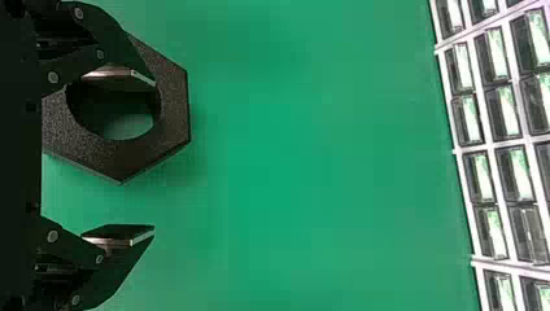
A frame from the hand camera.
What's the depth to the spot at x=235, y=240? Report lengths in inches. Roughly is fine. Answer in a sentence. The z-distance from the camera to the spot at x=235, y=240 is 12 in.
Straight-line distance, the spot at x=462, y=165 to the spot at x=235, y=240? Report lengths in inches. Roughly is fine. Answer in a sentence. Measured in 3D, the distance from the spot at x=462, y=165 to the spot at x=235, y=240 is 14 in.
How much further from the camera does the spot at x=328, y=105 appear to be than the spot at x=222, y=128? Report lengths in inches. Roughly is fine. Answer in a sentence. Depth-wise, the spot at x=328, y=105 exceeds the spot at x=222, y=128 by 2 in.
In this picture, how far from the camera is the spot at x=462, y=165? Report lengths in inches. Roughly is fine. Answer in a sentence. The z-distance from the camera to the spot at x=462, y=165 is 16 in.
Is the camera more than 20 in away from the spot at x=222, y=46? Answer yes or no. no
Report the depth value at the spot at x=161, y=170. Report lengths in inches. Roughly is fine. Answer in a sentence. The photo places the spot at x=161, y=170 at a depth of 11 in.
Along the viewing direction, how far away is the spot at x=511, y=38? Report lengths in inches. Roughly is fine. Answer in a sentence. Measured from the camera, the spot at x=511, y=38 is 14 in away.
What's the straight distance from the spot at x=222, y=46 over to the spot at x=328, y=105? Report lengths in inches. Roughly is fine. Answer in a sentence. The spot at x=222, y=46 and the spot at x=328, y=105 sit about 6 in from each other.
